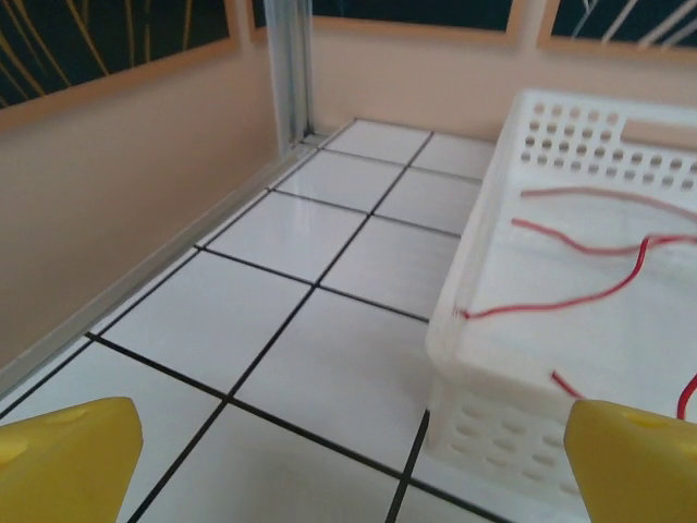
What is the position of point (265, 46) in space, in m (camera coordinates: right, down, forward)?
(-0.091, -0.245, 0.482)

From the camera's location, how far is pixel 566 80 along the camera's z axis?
16.77 inches

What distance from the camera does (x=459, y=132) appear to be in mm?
498

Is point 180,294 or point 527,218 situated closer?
point 180,294

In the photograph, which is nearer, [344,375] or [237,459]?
[237,459]

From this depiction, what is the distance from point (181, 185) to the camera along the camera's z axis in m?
0.399

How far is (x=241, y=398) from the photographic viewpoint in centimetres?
22.9

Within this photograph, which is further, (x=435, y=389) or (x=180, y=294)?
(x=180, y=294)

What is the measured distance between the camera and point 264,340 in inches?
10.23

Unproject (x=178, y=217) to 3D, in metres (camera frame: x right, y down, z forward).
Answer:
(-0.155, -0.043, 0.395)

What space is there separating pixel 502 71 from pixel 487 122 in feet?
0.179

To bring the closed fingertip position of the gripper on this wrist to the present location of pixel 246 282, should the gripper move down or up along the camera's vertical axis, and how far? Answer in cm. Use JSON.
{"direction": "up", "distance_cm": 2.1}

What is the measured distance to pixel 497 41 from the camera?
1.417 ft

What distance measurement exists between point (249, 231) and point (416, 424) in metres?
0.205

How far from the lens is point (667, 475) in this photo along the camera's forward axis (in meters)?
0.067

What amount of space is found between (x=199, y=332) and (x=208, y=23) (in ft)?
0.983

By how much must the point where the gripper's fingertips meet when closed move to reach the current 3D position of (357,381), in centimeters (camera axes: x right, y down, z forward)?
(0.5, 3.1, 14.3)

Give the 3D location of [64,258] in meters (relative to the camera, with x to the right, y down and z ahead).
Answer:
(-0.201, -0.004, 0.305)

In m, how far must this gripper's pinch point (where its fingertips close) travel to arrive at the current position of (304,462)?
0.125

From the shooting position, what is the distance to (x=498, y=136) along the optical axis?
18.93 inches

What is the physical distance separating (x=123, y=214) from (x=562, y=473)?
1.122 feet

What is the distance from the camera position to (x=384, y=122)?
20.89 inches

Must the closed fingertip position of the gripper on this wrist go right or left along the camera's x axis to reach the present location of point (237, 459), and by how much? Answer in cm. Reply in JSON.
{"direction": "left", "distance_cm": 5.3}

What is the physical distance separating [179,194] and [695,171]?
0.452 m

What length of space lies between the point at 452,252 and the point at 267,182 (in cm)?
20.1

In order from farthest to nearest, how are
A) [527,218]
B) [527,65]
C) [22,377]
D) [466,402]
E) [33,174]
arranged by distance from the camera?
[527,65] → [527,218] → [33,174] → [22,377] → [466,402]

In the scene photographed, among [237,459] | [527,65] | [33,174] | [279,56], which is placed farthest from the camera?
[279,56]
